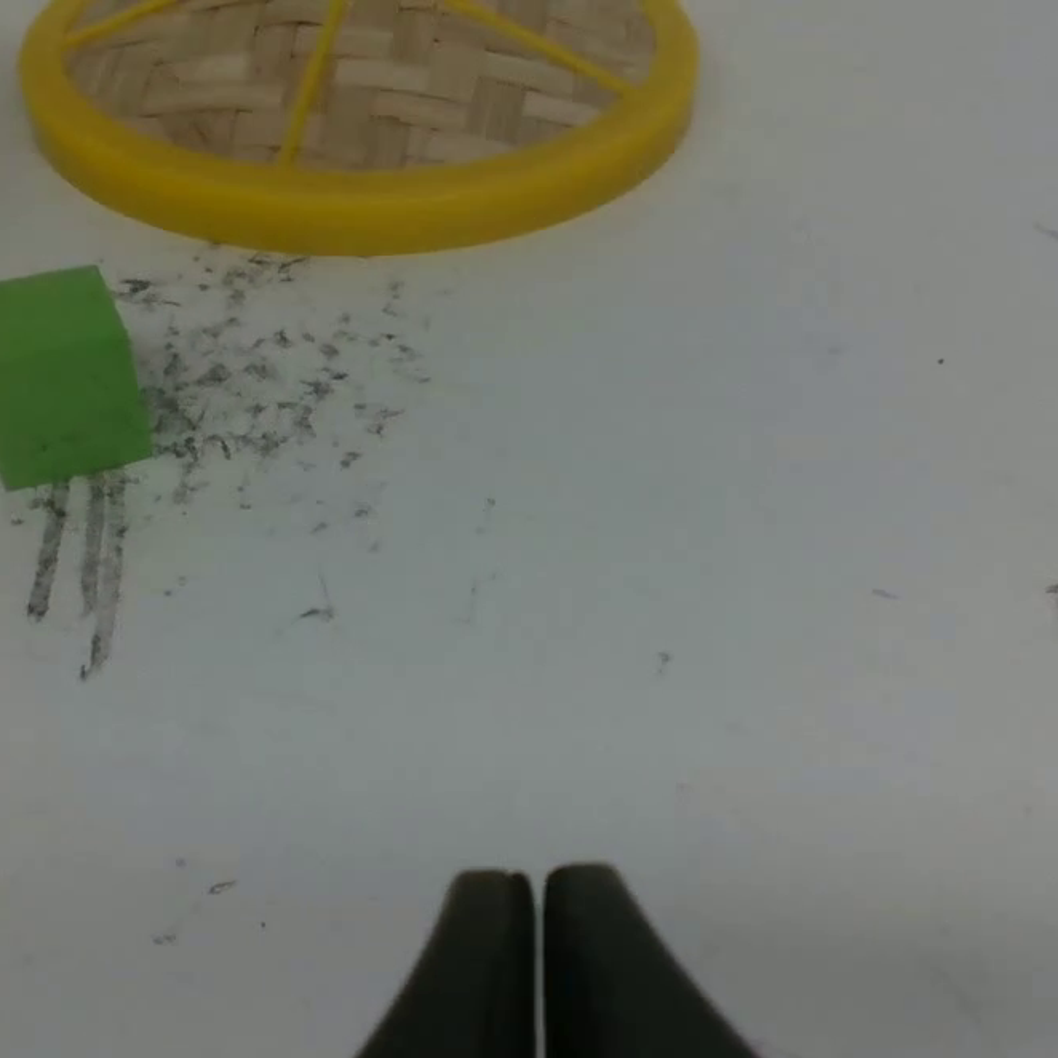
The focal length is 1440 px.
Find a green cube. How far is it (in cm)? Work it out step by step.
Location: (42, 338)
Edges: (27, 276), (77, 475)
Size in the image = √((77 − 27)² + (475 − 276)²) = 205 px
True size ≈ 4.7 cm
Depth = focal length × true size / size in the image = 1440 × 4.7 / 205 = 33.0 cm
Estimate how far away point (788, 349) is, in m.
0.376
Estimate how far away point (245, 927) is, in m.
0.248
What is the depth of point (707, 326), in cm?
38.4
